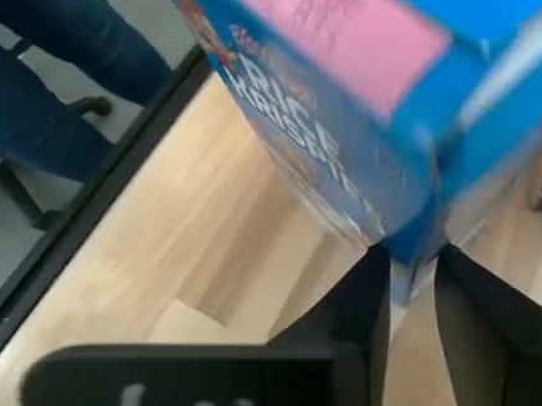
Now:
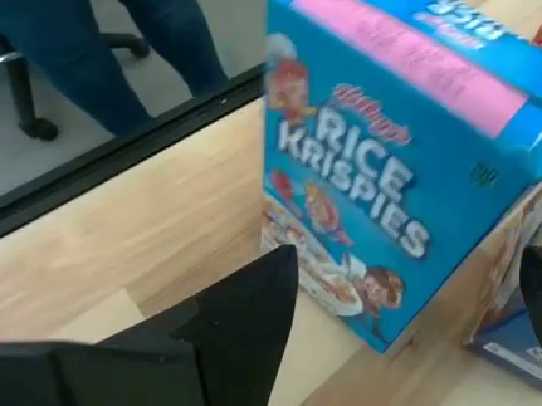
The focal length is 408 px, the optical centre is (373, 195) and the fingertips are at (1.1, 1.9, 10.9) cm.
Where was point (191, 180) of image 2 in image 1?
[191, 171]
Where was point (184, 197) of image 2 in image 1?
[191, 190]
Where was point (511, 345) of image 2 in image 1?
out of view
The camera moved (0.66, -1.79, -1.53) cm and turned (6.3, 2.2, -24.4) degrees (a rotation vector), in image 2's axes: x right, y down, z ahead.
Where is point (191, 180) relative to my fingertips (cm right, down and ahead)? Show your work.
Match in image 1: (191, 171)
Lens distortion: small
Corrected for the turn = (191, 171) rotated by (-6.3, -2.2, 24.4) degrees = (192, 138)
Shift in y = 138 - 180 = -42 px
Pixels from centre = 138 - 195 = -57 px
Depth = (focal length * move down - pixels from centre * move ahead) / shift = (408 * (-1.79) - (-57) * (-1.53)) / (-42) = (-730.32 - 87.21) / (-42) = -817.53 / (-42) = 19.5 cm
Right of the camera = (x - centre x) * depth / focal length = (191 - 373) * 19.5 / 408 = -8.7 cm
Down from the camera = (y - centre y) * depth / focal length = (180 - 195) * 19.5 / 408 = -0.7 cm
Offset = (right, down, depth) - fingertips = (-8.7, -0.7, 19.5) - (1.1, 1.9, 10.9) = (-9.8, -2.6, 8.6) cm
Would closing now pinch that exact spot? no
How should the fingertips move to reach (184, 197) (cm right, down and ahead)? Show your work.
Match in image 1: (191, 190)
Lens distortion: small
Corrected for the turn = (191, 190) rotated by (-6.3, -2.2, 24.4) degrees = (183, 155)
Shift in y = 155 - 197 = -42 px
Pixels from centre = 155 - 195 = -40 px
Depth = (focal length * move down - pixels from centre * move ahead) / shift = (408 * (-1.79) - (-40) * (-1.53)) / (-42) = (-730.32 - 61.2) / (-42) = -791.52 / (-42) = 18.8 cm
Right of the camera = (x - centre x) * depth / focal length = (184 - 373) * 18.8 / 408 = -8.7 cm
Down from the camera = (y - centre y) * depth / focal length = (197 - 195) * 18.8 / 408 = 0.1 cm
Offset = (right, down, depth) - fingertips = (-8.7, 0.1, 18.8) - (1.1, 1.9, 10.9) = (-9.8, -1.8, 7.9) cm
Would closing now pinch that exact spot? no
